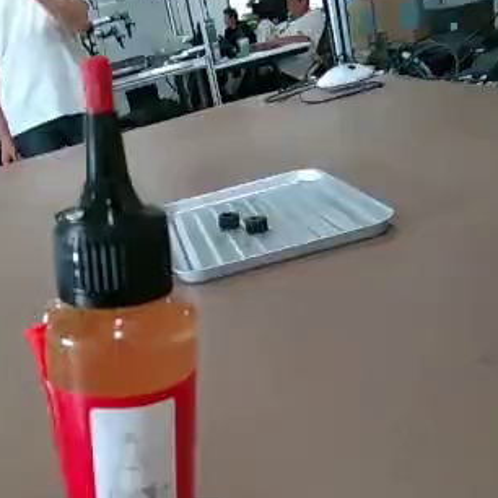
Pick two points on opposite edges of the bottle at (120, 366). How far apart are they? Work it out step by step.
Actual size ≈ 2.9 cm
Opposite edges: (43, 366), (196, 366)
Apparent size = 196 - 43 = 153 px
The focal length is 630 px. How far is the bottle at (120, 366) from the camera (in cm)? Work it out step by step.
Distance = focal length × actual size / apparent size = 630 × 2.9 / 153 = 11.9 cm
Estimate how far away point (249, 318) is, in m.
0.443
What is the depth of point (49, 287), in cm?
61.8
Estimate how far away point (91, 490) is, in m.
0.121
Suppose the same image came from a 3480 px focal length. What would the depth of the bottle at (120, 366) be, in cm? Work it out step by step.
Distance = focal length × actual size / apparent size = 3480 × 2.9 / 153 = 66.0 cm
